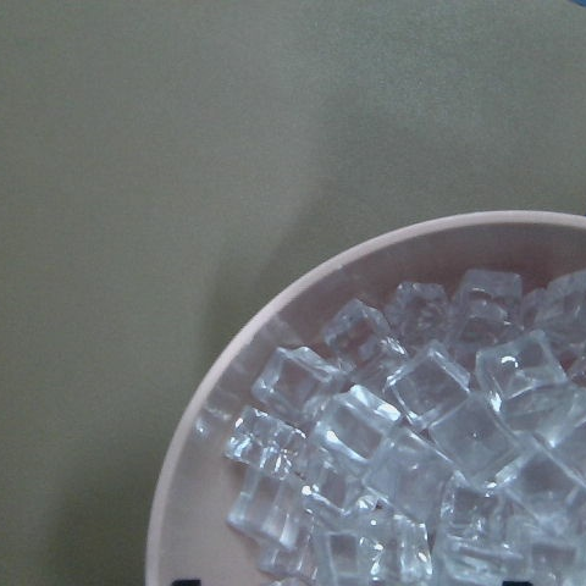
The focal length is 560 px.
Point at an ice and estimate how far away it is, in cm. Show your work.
Pixel: (430, 383)
Endpoints: (402, 409), (455, 363)
Size in pixels = sqrt((455 - 402)**2 + (409 - 363)**2) = 70 px
Real size ~ 2.5 cm
Distance = focal length * real size / size in pixels = 560 * 2.5 / 70 = 20.0 cm
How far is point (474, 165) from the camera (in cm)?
25.2
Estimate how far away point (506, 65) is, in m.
0.252
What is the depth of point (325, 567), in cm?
20.3
